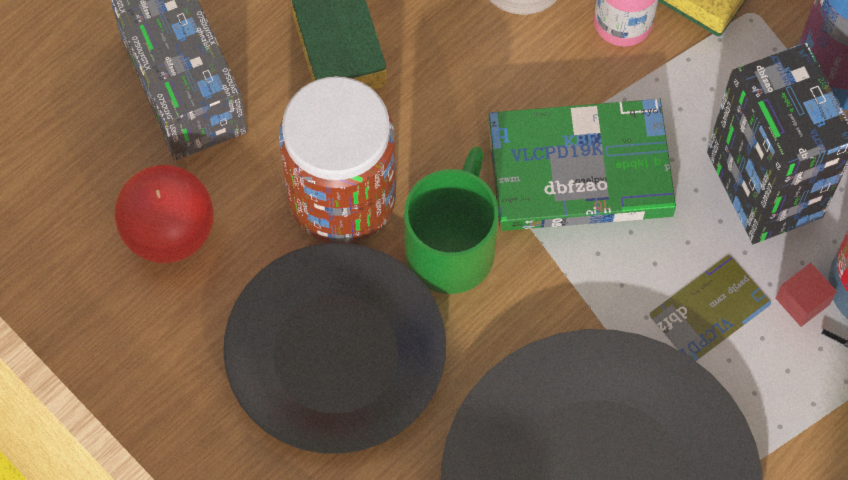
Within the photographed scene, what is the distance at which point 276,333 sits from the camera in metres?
1.719

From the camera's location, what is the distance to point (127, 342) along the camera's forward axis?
172.0cm

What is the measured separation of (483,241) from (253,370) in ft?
0.693

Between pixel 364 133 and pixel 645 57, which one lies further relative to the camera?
pixel 645 57

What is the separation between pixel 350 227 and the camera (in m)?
1.714

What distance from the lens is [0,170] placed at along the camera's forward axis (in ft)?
5.825

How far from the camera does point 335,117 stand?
1636mm

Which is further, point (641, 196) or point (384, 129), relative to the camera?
point (641, 196)

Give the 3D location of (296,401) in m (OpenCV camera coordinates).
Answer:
(-0.101, 0.128, 1.698)

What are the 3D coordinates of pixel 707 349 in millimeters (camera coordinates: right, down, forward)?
(227, 88, 1716)

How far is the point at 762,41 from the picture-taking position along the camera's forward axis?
5.967ft

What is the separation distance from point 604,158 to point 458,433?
0.862 ft

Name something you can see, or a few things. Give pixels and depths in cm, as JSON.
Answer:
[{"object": "plate", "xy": [334, 348], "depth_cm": 171.4}, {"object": "mug", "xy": [451, 227], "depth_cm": 175.3}]

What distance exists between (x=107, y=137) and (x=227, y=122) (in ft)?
0.355

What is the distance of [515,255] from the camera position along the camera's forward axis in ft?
5.736

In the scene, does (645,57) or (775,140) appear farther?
(645,57)

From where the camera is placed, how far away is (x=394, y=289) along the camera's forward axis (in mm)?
1723

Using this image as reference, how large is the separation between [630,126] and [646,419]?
24.6cm
